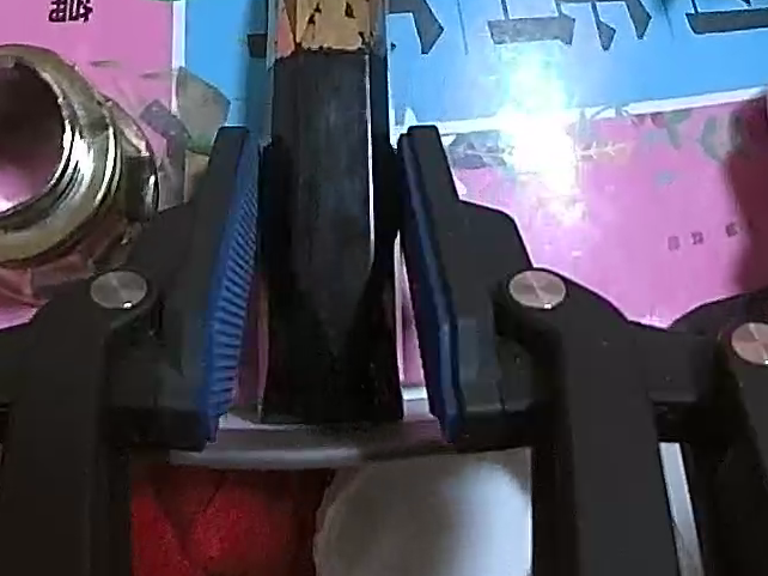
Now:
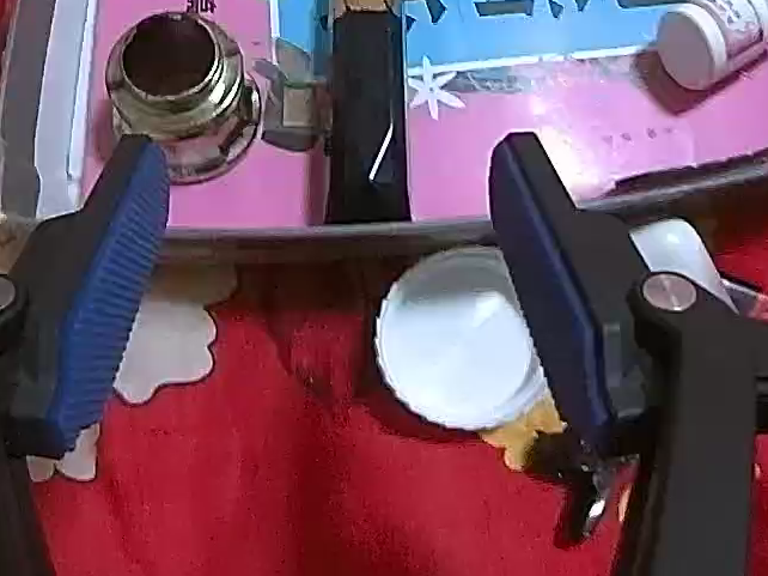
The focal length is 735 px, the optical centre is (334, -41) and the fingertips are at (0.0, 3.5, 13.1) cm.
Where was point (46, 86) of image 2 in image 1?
out of view
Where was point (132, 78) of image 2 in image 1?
out of view
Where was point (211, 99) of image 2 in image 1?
[63, 208]
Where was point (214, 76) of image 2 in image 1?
[68, 169]
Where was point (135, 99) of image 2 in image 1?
out of view
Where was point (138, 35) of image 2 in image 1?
out of view
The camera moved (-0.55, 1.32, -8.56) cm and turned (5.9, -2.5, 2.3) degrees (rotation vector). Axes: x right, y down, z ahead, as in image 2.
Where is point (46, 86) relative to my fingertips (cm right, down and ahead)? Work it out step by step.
Match in image 1: out of view, so can't triangulate
Depth by eye ~ 20.1 cm
Right of the camera ~ -8.4 cm
Down from the camera ~ 3.7 cm
From the fingertips = (right, down, depth) - fingertips = (-8.4, 3.7, 20.1) - (0.0, 3.5, 13.1) = (-8.4, 0.2, 7.0) cm
Between the fingers? no
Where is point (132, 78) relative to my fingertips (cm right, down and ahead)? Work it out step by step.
Match in image 1: out of view, so can't triangulate
Depth by eye ~ 18.0 cm
Right of the camera ~ -5.1 cm
Down from the camera ~ 3.0 cm
From the fingertips = (right, down, depth) - fingertips = (-5.1, 3.0, 18.0) - (0.0, 3.5, 13.1) = (-5.1, -0.5, 4.9) cm
Between the fingers? no
